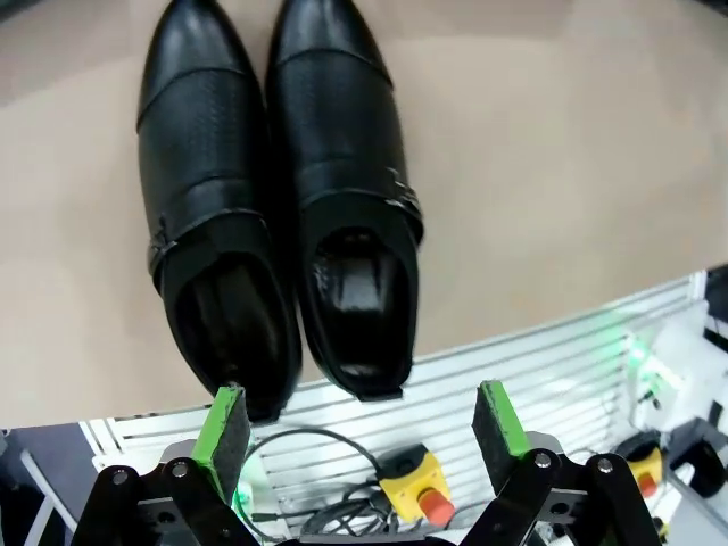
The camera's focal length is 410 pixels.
From where the picture was taken, the spot at <444, 140> is about two hundred ninety-four millimetres away.
Of the spot at <107, 272> and the spot at <357, 415>, the one with the larger depth is the spot at <357, 415>.
From the lens, the emergency-stop box near <415, 495> is about four hundred seventy-seven millimetres away.
